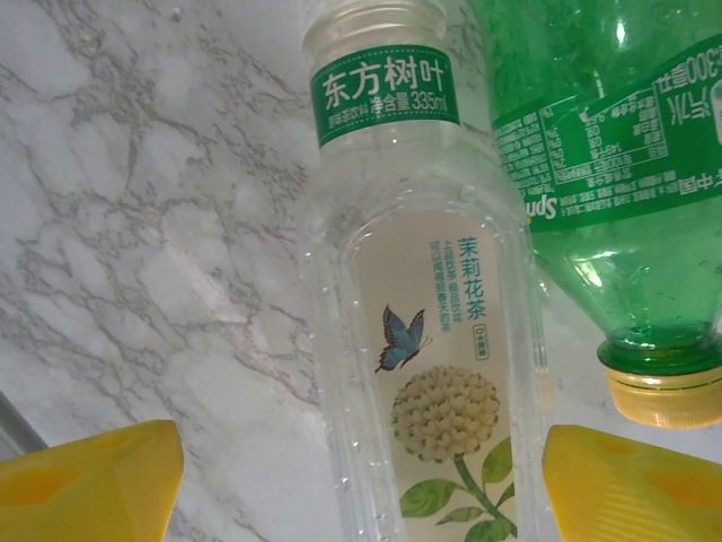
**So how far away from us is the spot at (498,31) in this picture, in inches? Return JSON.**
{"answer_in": 4.3}

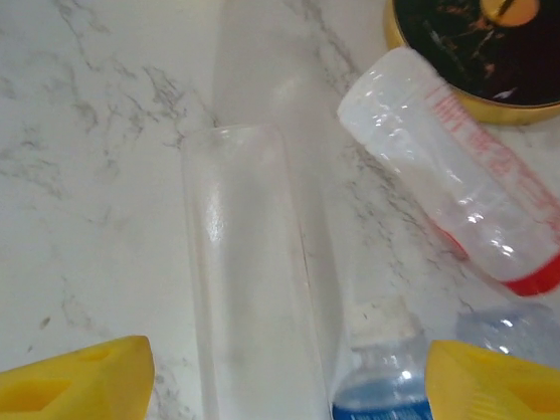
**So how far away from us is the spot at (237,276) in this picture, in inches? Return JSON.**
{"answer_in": 9.4}

